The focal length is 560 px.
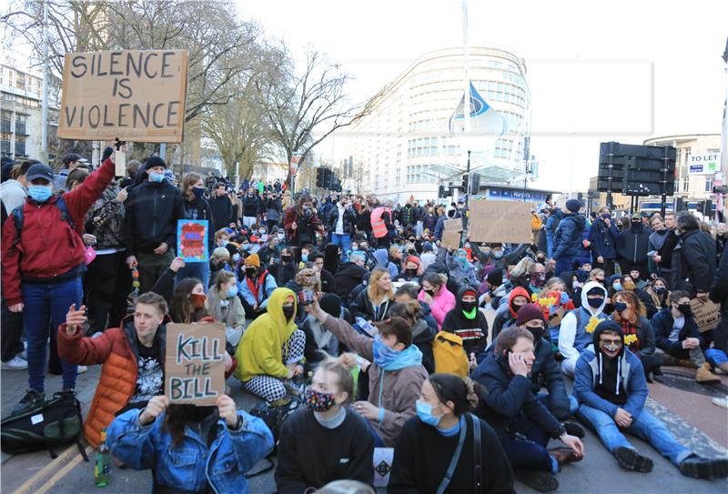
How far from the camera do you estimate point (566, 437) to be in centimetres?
450

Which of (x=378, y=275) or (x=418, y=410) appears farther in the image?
(x=378, y=275)

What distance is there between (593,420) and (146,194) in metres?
5.20

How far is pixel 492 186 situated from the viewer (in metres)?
60.4

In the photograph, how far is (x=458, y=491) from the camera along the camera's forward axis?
322cm

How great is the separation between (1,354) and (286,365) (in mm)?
2885

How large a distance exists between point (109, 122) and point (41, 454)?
313cm

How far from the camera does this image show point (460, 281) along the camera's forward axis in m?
9.66

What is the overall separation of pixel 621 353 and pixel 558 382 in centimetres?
78

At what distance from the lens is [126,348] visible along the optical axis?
4.22 meters

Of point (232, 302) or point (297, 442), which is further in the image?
point (232, 302)

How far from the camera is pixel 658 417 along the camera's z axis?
562 centimetres

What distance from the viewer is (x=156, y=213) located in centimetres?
640

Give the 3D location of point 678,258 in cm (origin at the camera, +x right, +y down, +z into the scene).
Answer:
(466, 18, 837)

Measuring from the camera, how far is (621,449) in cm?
459

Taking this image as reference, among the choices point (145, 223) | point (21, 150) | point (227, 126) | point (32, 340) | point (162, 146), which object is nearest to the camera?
point (32, 340)

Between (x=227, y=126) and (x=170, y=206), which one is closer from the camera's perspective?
(x=170, y=206)

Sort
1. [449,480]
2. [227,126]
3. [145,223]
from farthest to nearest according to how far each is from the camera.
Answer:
[227,126] → [145,223] → [449,480]

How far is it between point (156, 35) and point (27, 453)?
22.3 meters

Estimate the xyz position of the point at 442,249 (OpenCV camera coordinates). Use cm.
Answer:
(170, 6, 1217)

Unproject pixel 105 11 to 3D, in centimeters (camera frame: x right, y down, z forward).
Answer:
(-1073, -976, 2339)

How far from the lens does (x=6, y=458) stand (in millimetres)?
4121

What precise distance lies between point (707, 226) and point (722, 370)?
113 inches
